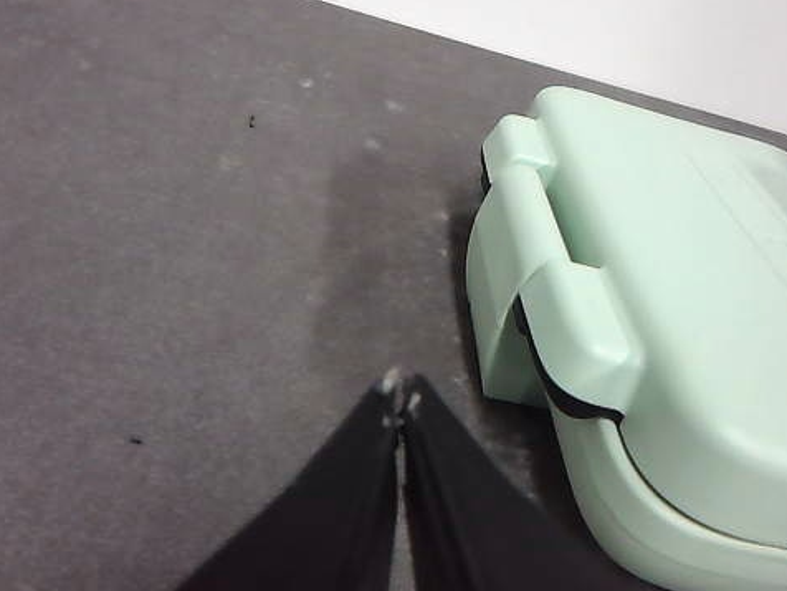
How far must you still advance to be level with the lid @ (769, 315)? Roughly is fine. Only counting the approach direction, the lid @ (769, 315) is forward of the fingertip plane by 0.13 m.
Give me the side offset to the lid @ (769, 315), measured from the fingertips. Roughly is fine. Taken left-right from the claw, the lid @ (769, 315) is located 0.12 m right.
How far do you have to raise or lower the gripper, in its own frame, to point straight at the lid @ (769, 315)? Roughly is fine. For the arm to point straight at the lid @ (769, 315), its up/down shift in the gripper's own frame is 0.05 m down.
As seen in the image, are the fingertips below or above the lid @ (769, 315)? The fingertips appear below the lid @ (769, 315) in the image.
